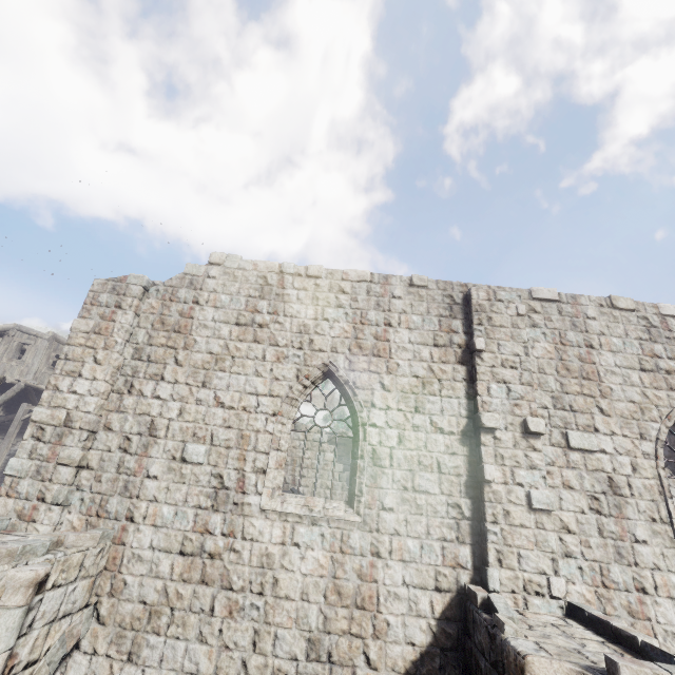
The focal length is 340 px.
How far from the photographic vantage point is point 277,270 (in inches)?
364

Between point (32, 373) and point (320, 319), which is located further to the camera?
point (32, 373)

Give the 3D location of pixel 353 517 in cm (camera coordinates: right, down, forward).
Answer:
(33, 367, 689)

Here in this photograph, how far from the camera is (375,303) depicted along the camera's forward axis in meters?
8.80

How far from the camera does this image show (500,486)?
6789 millimetres

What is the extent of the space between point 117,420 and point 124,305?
2780 mm

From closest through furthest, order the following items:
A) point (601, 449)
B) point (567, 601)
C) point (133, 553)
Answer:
point (567, 601), point (133, 553), point (601, 449)

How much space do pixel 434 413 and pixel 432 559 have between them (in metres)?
2.83

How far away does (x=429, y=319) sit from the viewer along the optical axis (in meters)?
8.61

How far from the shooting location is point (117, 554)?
6617 mm

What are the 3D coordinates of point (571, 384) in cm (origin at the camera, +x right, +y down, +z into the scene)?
(551, 111, 796)

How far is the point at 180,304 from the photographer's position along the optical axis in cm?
874

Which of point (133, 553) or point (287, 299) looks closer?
point (133, 553)

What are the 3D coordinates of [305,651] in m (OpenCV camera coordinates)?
(-0.57, 5.58, 6.00)

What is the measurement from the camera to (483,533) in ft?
21.6

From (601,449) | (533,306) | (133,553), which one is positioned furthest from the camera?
(533,306)

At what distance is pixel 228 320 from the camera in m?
8.59

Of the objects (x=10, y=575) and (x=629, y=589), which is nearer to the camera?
(x=10, y=575)

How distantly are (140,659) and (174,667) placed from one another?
0.63 m

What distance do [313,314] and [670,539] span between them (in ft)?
28.8

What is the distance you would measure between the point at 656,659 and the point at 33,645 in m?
8.78

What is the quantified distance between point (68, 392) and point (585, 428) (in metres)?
11.6

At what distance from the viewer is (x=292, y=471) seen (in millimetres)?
16234
